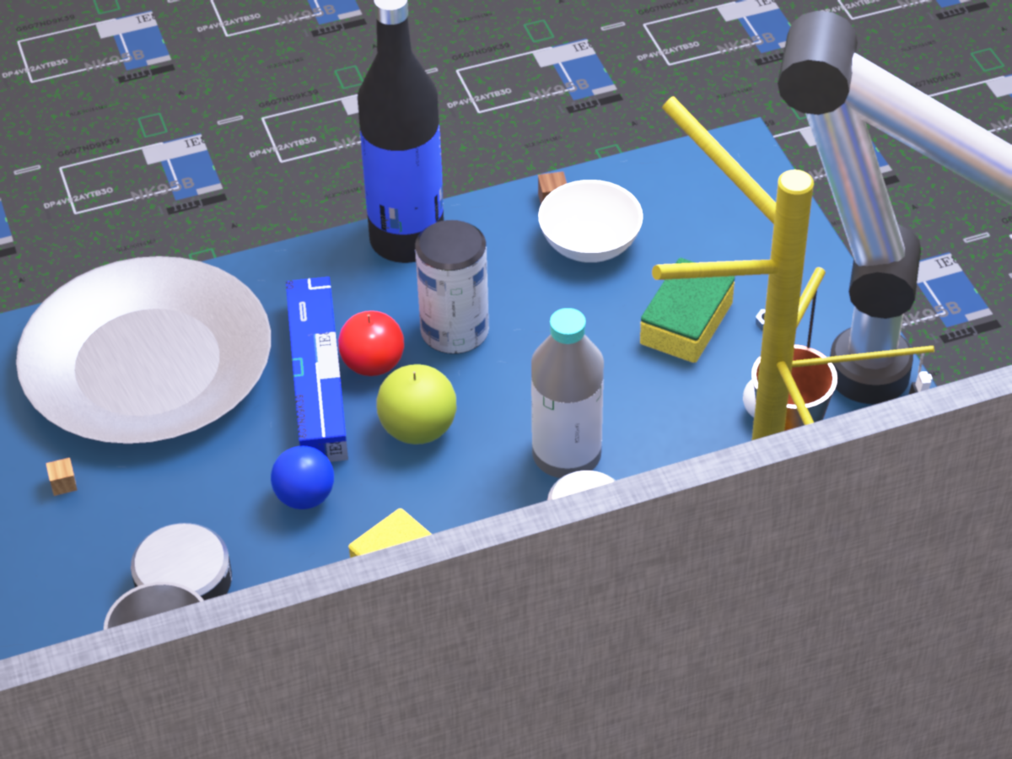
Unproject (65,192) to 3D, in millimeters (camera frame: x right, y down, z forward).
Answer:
(-692, -293, 3511)

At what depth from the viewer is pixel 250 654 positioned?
1268 millimetres

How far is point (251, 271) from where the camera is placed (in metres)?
2.224

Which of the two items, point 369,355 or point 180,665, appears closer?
point 180,665

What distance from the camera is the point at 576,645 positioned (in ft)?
4.521

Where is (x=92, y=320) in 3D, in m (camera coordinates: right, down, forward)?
(-0.402, -0.057, 2.172)

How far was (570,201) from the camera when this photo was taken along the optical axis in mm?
2253

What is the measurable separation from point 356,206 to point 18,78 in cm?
65.3

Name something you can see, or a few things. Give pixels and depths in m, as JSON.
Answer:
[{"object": "ball", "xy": [302, 477], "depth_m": 1.981}, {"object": "can", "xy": [452, 286], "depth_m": 2.071}]

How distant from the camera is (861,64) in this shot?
184.9 cm

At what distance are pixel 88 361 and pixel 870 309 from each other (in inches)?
29.14

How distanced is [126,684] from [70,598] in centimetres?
73.1

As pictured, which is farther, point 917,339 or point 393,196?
point 917,339

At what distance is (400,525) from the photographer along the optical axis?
1958mm

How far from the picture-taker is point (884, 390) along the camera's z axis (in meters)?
2.075

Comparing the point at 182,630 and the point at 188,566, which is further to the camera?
the point at 188,566

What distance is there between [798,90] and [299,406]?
0.549 metres

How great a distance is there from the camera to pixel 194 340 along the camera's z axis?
2157 mm
